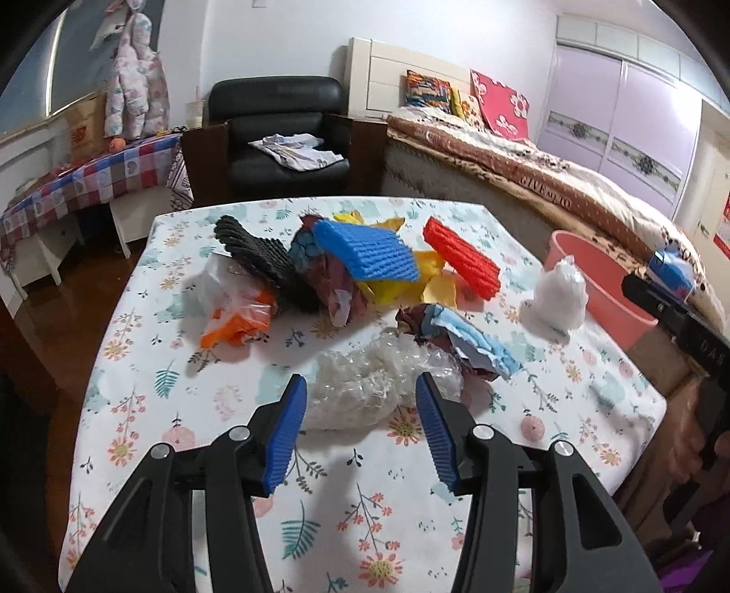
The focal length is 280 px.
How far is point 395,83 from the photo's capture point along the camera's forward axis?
1.424 metres

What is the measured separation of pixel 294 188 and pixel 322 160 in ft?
0.583

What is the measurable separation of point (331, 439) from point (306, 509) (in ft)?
0.146

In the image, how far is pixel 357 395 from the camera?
13.3cm

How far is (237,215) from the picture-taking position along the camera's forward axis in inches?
12.75

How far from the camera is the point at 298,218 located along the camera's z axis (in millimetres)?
340

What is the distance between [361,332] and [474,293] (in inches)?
5.18

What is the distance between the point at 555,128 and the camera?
2.063m

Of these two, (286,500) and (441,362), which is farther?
(441,362)

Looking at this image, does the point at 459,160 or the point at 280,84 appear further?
the point at 280,84

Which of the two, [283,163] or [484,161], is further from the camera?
[283,163]

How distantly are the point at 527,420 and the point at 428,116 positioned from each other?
5.008 feet

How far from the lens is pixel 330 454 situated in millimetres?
141

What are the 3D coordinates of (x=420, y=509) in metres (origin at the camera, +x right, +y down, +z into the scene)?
(0.030, 0.105, 0.119)

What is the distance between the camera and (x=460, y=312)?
244 mm

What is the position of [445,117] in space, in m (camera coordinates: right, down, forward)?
(0.464, -1.086, 1.271)

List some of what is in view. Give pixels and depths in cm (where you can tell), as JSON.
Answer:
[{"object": "floral table", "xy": [151, 402], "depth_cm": 14.0}, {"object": "clear bubble-wrap wad", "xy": [365, 388]}, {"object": "white plastic bag", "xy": [559, 297], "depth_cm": 22.5}]

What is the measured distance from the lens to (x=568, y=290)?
218 mm
